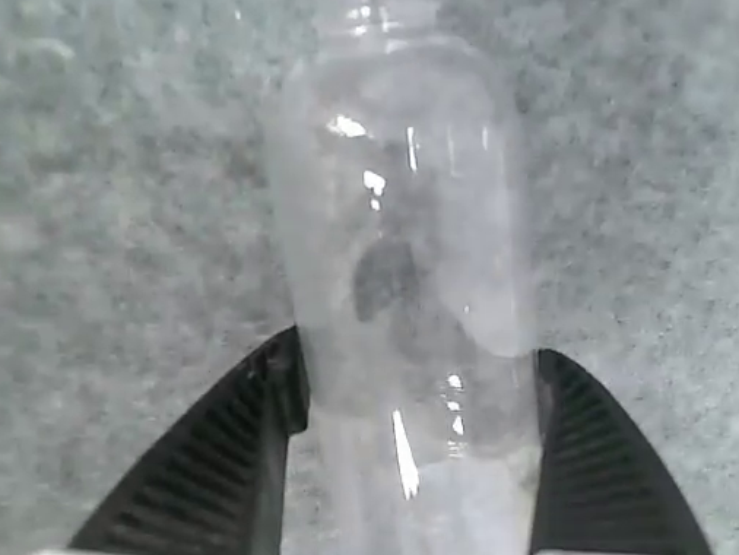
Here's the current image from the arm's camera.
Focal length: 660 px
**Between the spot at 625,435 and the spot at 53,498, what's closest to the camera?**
the spot at 625,435

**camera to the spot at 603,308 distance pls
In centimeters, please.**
14.3 cm

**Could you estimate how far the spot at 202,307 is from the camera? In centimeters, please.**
13.0 cm

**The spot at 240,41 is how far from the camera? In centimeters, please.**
11.5 cm

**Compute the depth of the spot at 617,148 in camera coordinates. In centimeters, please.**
13.1 cm

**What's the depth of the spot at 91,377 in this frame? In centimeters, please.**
13.1 cm

